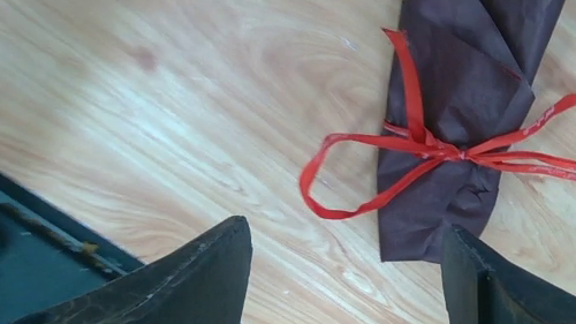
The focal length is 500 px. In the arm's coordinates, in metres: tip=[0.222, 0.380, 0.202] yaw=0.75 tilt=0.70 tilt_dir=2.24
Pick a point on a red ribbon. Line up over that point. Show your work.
Red ribbon: at (417, 142)
Spot straight below the gripper: (339, 149)
Offset right in the image ≈ 0.046 m
Offset up in the image ≈ 0.008 m
Image right, in the arm's axes = (cos(yaw), sin(yaw)) = (cos(0.75), sin(0.75)) = (0.732, 0.682)
Image up, in the arm's axes = (-sin(yaw), cos(yaw)) = (-0.682, 0.732)
Move = offset right × image right + offset up × image up = 0.046 × (0.732, 0.682) + 0.008 × (-0.682, 0.732) = (0.028, 0.037) m
Target = tip + move = (0.222, 0.380) + (0.028, 0.037) = (0.250, 0.417) m
Distance to move = √(0.028² + 0.037²) = 0.046 m
Already lined up (within 0.02 m)? 0.046 ≥ 0.02, so no
